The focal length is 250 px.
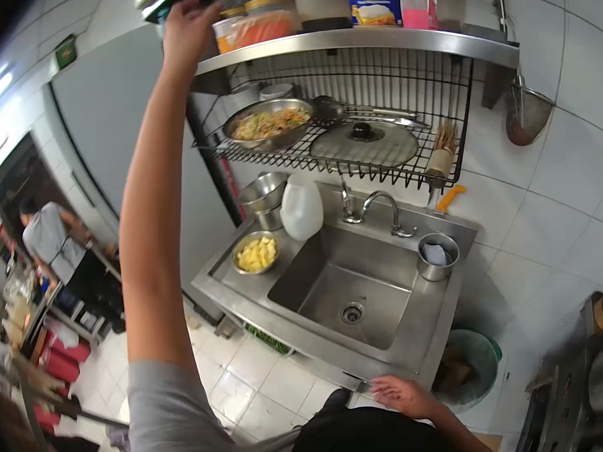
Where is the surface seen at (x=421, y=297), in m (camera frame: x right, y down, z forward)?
(0.398, 0.240, 0.745)

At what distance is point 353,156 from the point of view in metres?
0.577

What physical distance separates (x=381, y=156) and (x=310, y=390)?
50.31 inches

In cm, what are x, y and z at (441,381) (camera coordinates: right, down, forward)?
(58.2, 67.6, 79.9)

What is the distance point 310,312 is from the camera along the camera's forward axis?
1165 millimetres

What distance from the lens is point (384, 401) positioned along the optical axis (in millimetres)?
386

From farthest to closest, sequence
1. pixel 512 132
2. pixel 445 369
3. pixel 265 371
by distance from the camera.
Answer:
pixel 265 371 > pixel 445 369 > pixel 512 132

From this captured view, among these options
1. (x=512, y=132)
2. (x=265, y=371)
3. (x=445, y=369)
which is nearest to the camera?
(x=512, y=132)

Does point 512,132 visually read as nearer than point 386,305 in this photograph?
Yes

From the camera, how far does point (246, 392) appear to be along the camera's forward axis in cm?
126.6

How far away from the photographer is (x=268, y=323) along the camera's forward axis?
30.80 inches

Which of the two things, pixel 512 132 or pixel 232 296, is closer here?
pixel 512 132

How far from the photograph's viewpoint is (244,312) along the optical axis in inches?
32.69

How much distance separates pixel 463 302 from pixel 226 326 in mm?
1371

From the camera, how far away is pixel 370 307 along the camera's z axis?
3.442 feet

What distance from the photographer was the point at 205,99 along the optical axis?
0.794 m

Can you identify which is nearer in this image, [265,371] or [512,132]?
[512,132]

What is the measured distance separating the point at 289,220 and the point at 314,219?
0.103 metres

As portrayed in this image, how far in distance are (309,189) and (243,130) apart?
37.7 cm

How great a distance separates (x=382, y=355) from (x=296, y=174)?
699 millimetres

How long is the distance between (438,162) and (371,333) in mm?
837

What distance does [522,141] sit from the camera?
368mm

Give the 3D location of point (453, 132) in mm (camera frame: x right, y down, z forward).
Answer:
(356, -233, 492)
